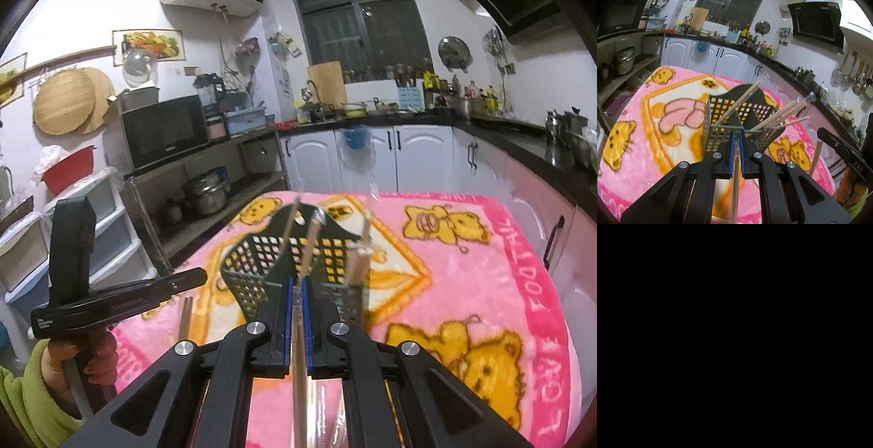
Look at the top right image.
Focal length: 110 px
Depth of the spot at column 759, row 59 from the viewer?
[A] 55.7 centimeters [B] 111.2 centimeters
B
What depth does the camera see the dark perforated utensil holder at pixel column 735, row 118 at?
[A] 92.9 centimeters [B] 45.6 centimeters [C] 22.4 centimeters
C
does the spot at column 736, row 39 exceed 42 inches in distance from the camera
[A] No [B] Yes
B
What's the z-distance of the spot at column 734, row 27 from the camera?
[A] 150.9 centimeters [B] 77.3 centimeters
A
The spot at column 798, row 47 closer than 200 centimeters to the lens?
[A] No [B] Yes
B
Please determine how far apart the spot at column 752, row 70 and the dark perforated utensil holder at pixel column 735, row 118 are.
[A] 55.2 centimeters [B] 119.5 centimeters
B
